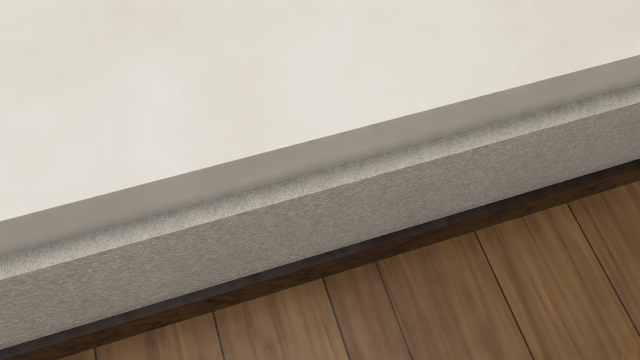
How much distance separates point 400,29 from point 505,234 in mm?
829

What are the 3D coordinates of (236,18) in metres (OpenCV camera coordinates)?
(-0.118, -0.229, 0.758)

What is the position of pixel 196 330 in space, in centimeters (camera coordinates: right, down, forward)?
(-29.4, 35.8, 127.2)

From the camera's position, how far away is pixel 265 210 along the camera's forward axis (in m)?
0.762

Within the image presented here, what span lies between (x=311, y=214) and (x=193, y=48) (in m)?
0.302

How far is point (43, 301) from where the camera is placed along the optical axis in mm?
807

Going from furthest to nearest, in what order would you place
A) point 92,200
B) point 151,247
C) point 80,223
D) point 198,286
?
point 198,286, point 151,247, point 80,223, point 92,200

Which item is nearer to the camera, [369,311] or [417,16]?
[417,16]

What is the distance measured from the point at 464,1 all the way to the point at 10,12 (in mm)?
647

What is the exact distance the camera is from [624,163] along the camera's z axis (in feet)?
3.846

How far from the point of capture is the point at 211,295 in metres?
1.010

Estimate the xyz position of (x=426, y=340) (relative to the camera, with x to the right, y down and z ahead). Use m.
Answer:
(0.256, 0.386, 1.287)

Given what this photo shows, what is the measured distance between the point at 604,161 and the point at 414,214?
0.433 metres

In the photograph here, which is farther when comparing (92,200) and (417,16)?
(417,16)

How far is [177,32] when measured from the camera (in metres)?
0.743

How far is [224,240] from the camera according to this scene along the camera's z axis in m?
0.818

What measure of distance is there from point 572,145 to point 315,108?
513 mm

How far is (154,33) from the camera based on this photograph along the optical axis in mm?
741

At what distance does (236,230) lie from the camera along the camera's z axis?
31.36 inches

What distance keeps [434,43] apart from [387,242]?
1.470ft

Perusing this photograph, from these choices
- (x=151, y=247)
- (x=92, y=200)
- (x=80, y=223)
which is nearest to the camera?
(x=92, y=200)

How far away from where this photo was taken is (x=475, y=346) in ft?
4.219

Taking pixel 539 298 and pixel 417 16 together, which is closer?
pixel 417 16
